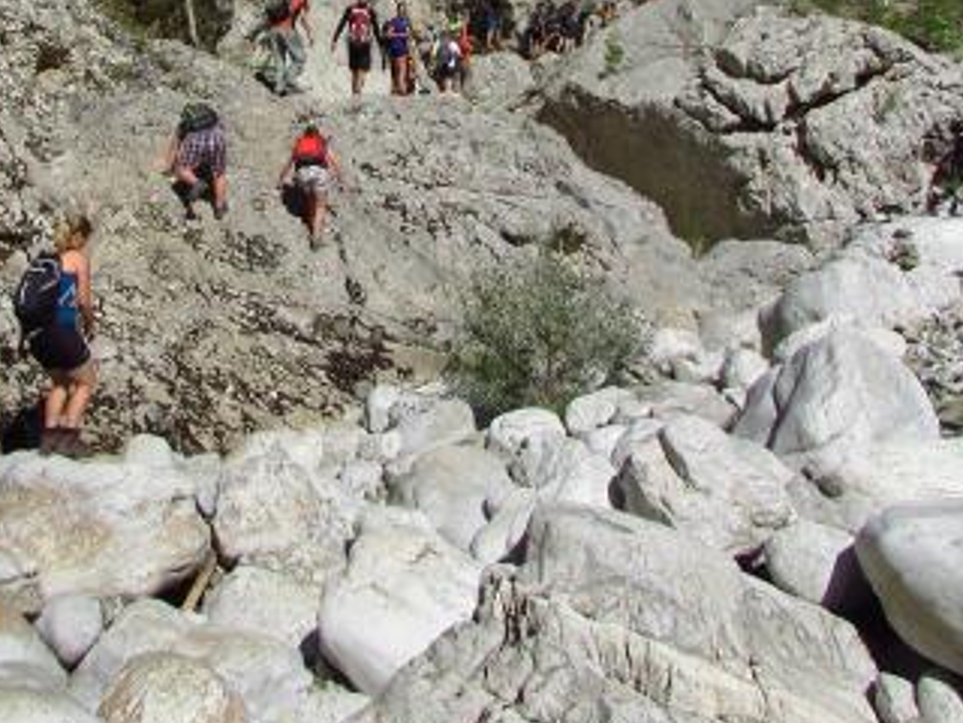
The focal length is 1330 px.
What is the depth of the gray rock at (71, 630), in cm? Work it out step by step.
Edge pixels: (50, 648), (100, 599)
Real size ≈ 29.9 cm
Size in pixels = √((100 - 50)² + (648 - 599)²) = 70 px
Depth = focal length · real size / size in pixels = 1330 · 29.9 / 70 = 568.1 cm
